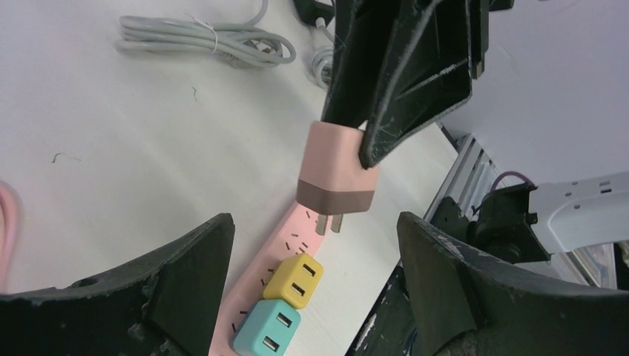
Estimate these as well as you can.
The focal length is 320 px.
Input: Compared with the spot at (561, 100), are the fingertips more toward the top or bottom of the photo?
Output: bottom
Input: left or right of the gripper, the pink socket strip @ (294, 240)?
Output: left
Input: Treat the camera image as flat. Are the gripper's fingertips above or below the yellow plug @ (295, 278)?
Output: above
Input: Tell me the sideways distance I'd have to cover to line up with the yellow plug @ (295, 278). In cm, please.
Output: 1.6 centimetres to the left
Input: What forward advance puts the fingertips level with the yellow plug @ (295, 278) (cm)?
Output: roughly 1.7 centimetres
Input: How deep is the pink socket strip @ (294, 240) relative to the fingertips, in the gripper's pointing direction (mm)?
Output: roughly 70 millimetres
